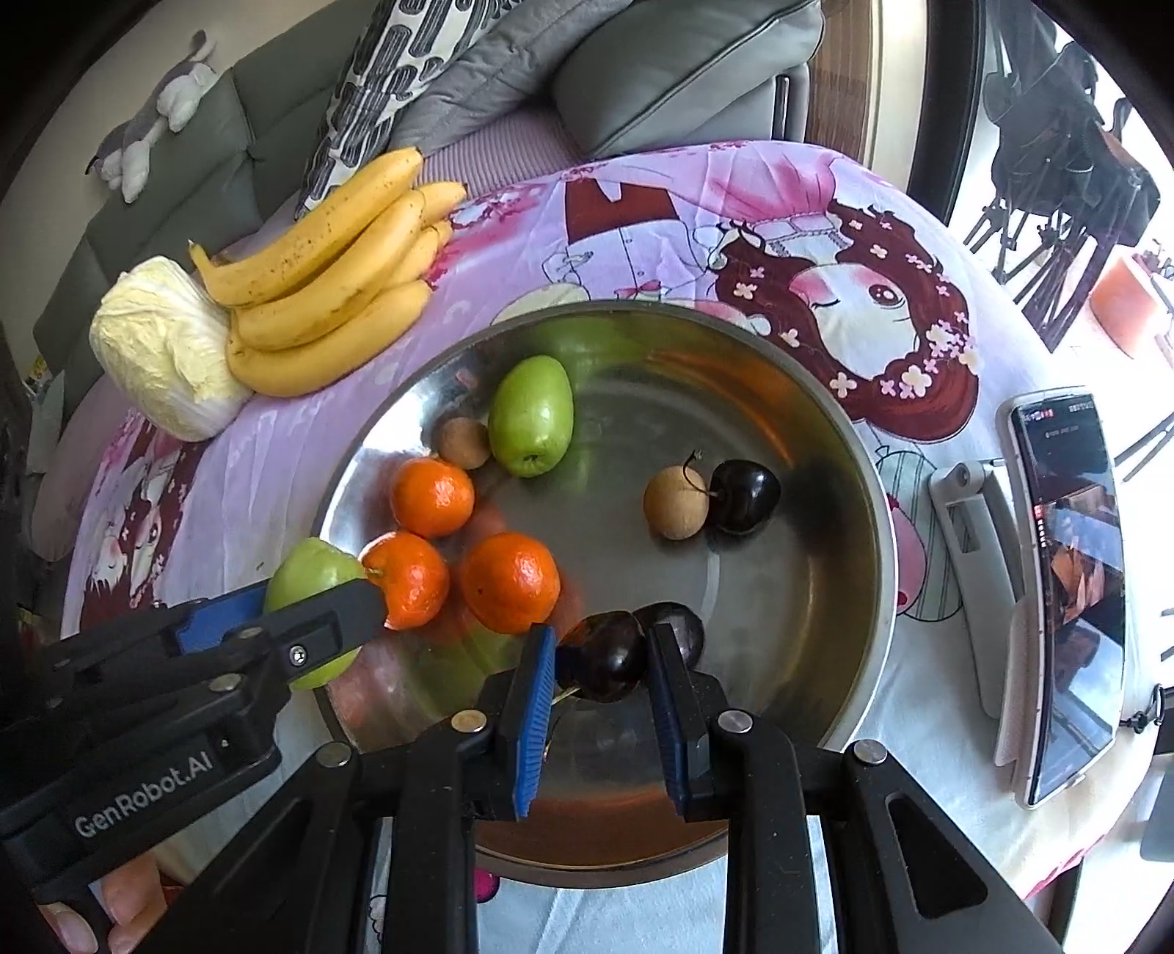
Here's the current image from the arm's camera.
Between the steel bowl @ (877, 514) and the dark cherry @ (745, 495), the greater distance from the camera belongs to the dark cherry.
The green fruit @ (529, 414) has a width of 4 centimetres.
